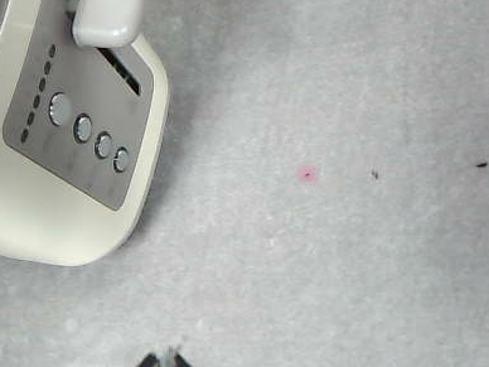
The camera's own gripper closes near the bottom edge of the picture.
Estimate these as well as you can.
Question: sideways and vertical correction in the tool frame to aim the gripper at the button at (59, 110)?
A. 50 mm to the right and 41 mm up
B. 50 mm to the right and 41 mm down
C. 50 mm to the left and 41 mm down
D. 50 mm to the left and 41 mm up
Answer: D

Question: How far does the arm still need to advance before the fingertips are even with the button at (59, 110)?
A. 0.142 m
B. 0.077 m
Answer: A

